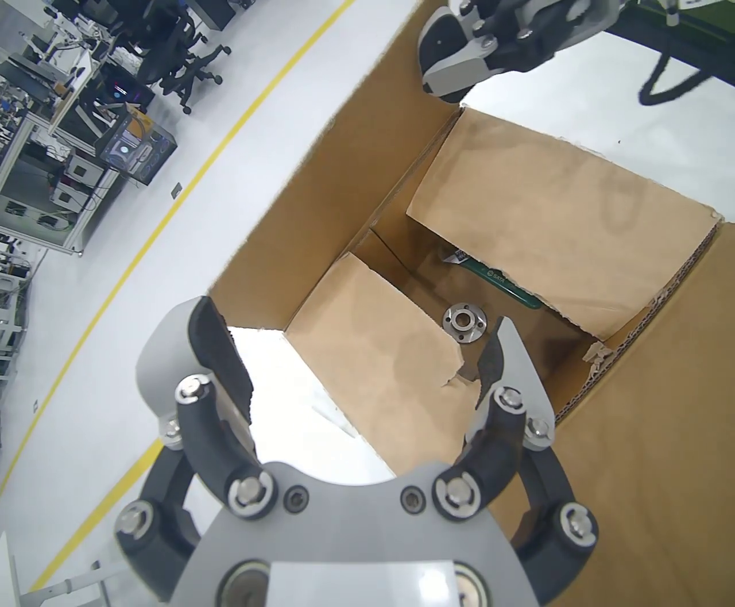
Input: Which one's nearer, the spot at (471, 95) or the spot at (438, 218)?
Output: The spot at (438, 218).
Input: How far off is the spot at (235, 295) from whoever took this picture?
Output: The depth is 232 mm.
Input: Report the depth value at the spot at (217, 430).
Output: 71 mm, roughly.
Input: Given the spot at (263, 41) and the spot at (380, 29), return the one farther from the camera.
Output: That would be the spot at (263, 41).
